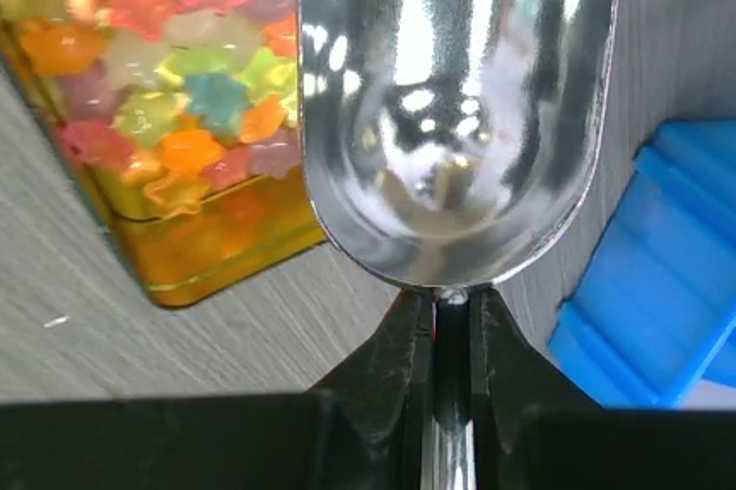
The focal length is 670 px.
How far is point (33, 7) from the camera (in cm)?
17.8
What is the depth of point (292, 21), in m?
0.23
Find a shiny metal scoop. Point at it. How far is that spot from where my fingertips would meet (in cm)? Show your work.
Where the fingertips would meet: pixel (456, 297), depth ~ 14.9 cm
Shiny metal scoop: pixel (458, 29), depth ~ 12.6 cm
Ahead = object depth - fingertip depth = 12.6 - 14.9 = -2.3 cm
Right of the fingertips ~ 0.1 cm
Down from the fingertips ~ -5.3 cm
Total distance = sqrt(ahead**2 + right**2 + down**2) = sqrt((-2.3)**2 + 0.1**2 + (-5.3)**2) = 5.8 cm
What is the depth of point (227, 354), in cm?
32.8
